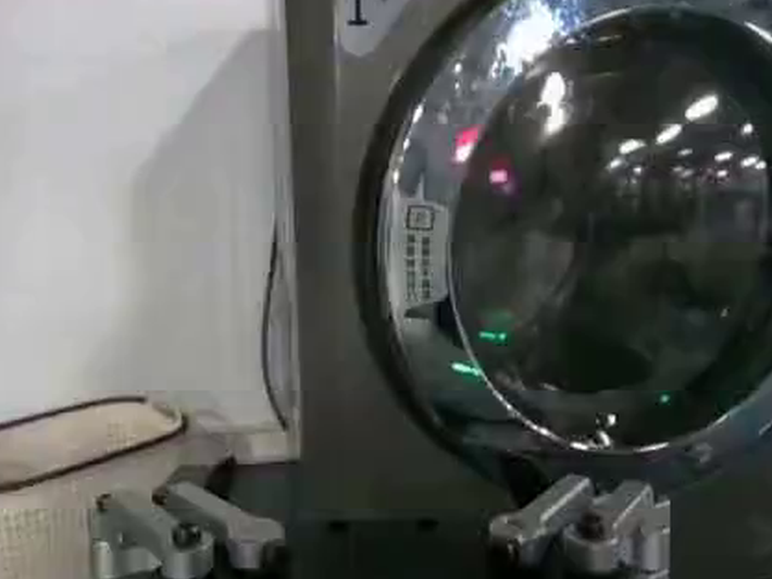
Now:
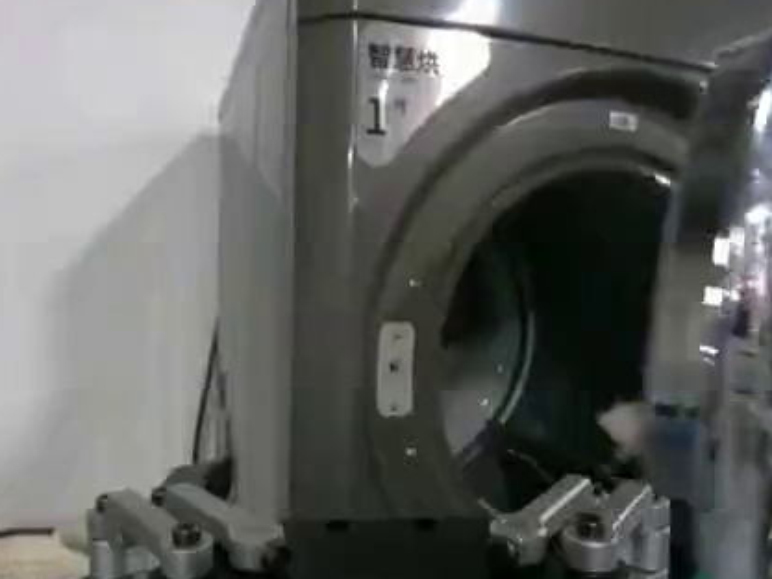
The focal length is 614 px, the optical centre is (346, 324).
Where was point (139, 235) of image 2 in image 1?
[201, 136]
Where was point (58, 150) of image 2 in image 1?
[122, 60]
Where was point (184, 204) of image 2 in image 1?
[240, 103]
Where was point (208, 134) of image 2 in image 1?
[257, 29]
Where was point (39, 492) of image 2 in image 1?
[136, 369]
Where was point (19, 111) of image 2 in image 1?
[84, 26]
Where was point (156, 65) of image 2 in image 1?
out of view
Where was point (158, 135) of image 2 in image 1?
[211, 36]
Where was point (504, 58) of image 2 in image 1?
out of view
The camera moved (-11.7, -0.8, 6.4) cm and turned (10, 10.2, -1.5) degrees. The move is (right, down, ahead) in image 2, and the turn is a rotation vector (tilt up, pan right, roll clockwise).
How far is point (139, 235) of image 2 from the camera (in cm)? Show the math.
Same point in image 1: (201, 136)
Lens distortion: small
With the camera's turn undone = (201, 136) rotated by (-10, -10.2, 1.5) degrees = (91, 236)
Disparity in x = 91 - 139 = -48 px
Pixels from centre = 91 - 346 = -255 px
Depth = (focal length · move right - pixels from centre · move ahead) / disparity = (614 · (-11.7) - (-255) · 6.4) / (-48) = (-7183.8 - (-1632)) / (-48) = -5551.8 / (-48) = 115.7 cm
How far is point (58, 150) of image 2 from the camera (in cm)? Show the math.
Same point in image 1: (122, 60)
Lens distortion: small
With the camera's turn undone = (122, 60) rotated by (-10, -10.2, 1.5) degrees = (12, 156)
Disparity in x = 12 - 58 = -46 px
Pixels from centre = 12 - 346 = -334 px
Depth = (focal length · move right - pixels from centre · move ahead) / disparity = (614 · (-11.7) - (-334) · 6.4) / (-46) = (-7183.8 - (-2137.6)) / (-46) = -5046.2 / (-46) = 109.7 cm
